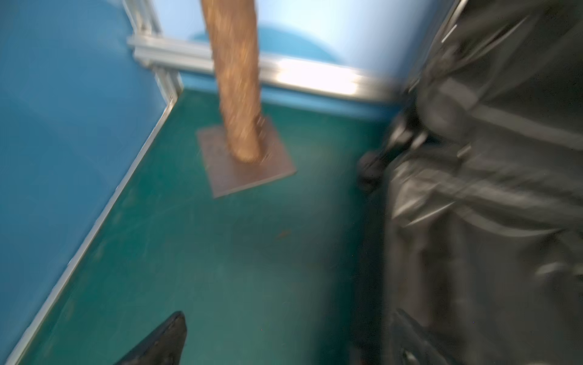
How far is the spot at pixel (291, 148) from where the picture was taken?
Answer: Roughly 36.8 centimeters.
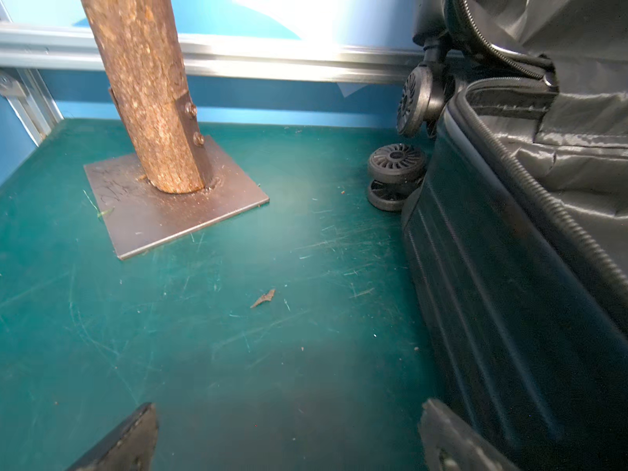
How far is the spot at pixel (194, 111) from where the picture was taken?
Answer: Roughly 20.9 centimeters.
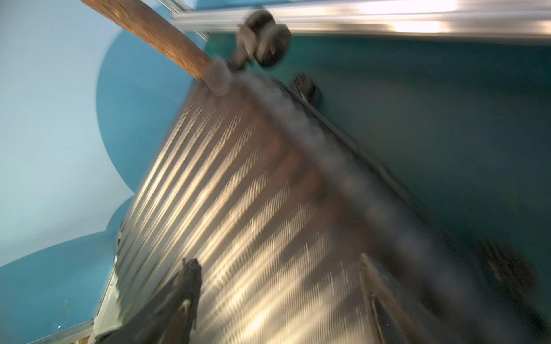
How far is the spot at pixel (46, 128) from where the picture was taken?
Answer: Roughly 43.4 centimeters.
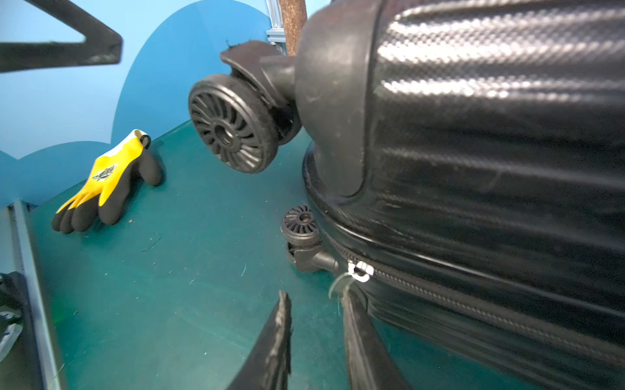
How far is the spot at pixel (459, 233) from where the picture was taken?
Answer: Roughly 9.3 centimeters.
